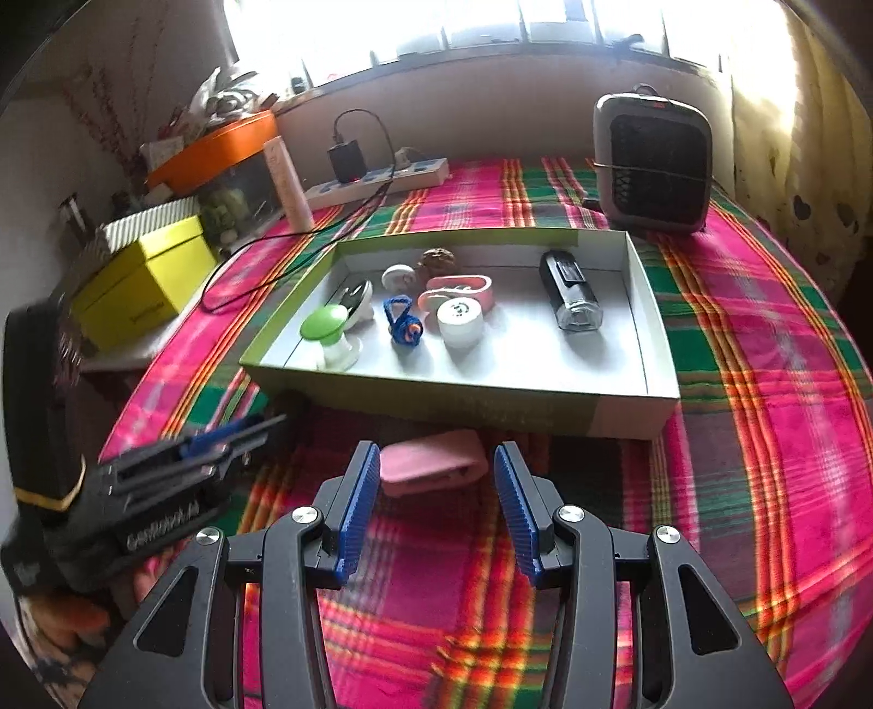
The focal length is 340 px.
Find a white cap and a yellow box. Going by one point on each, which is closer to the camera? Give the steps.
White cap: at (459, 316), depth ~ 19.6 cm
Yellow box: at (150, 281), depth ~ 32.4 cm
Compare the depths: 19.6 < 32.4
Closer to the camera: white cap
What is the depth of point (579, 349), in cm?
18.3
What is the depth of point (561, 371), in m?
0.177
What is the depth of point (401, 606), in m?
0.115
